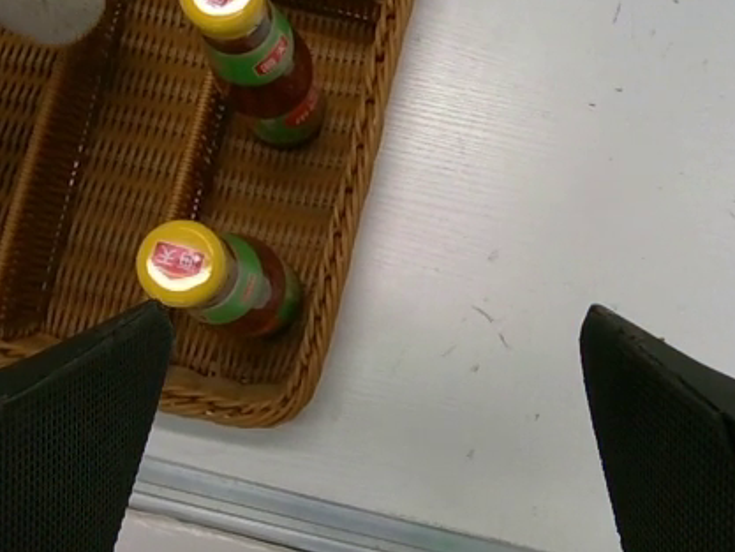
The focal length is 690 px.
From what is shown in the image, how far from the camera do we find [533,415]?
45.7cm

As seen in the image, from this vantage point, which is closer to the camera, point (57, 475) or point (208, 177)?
point (57, 475)

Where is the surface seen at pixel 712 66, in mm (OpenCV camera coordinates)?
(241, -146, 460)

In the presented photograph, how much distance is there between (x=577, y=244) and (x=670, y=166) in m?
0.085

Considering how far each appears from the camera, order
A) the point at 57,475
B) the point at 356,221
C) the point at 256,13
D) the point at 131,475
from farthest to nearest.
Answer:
1. the point at 356,221
2. the point at 256,13
3. the point at 131,475
4. the point at 57,475

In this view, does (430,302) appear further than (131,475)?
Yes

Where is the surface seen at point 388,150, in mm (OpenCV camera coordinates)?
(15, -85, 462)

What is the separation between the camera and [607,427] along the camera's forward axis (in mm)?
130

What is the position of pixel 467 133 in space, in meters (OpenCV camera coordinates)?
(0.068, -0.097, 0.462)

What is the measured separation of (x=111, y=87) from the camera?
462 mm

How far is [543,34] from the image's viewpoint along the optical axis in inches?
18.20

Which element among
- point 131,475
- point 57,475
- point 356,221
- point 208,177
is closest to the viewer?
point 57,475

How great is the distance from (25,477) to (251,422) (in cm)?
30.4

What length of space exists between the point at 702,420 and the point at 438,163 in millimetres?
385

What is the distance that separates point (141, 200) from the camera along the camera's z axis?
458 millimetres

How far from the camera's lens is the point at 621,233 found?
458mm

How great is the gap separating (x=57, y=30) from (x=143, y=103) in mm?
118

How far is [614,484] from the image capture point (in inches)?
4.96

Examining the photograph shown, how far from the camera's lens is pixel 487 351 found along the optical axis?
1.503 ft

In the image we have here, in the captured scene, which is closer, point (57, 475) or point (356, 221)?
point (57, 475)

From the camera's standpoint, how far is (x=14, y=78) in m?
0.461

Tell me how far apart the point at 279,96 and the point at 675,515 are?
0.968ft

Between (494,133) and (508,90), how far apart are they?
31mm
